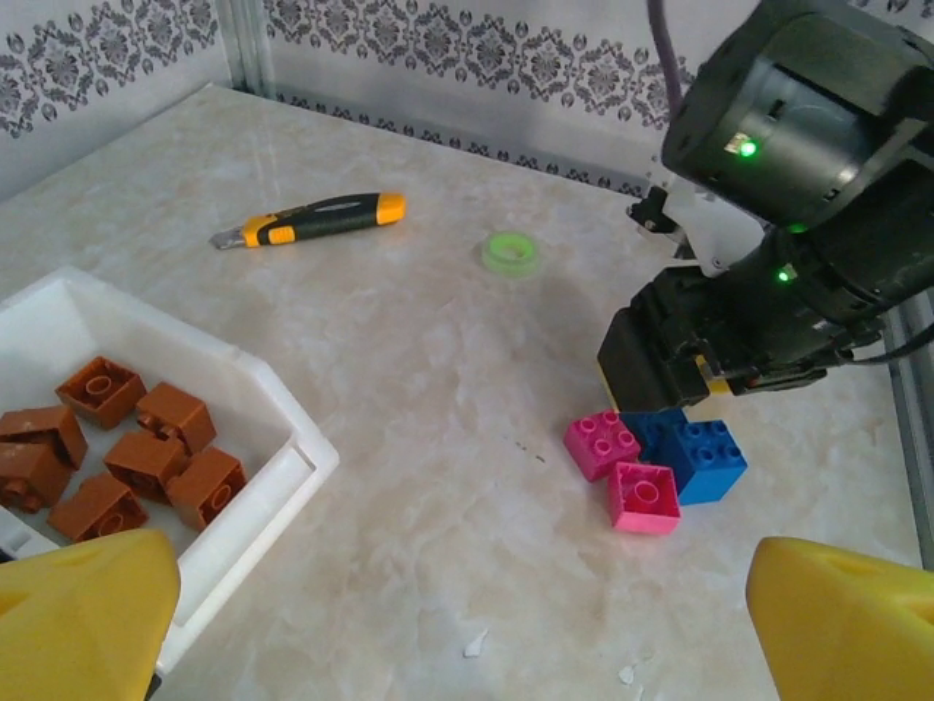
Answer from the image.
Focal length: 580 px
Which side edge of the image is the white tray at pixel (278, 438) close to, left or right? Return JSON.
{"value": "left"}

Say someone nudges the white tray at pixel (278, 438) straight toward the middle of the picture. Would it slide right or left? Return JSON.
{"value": "right"}

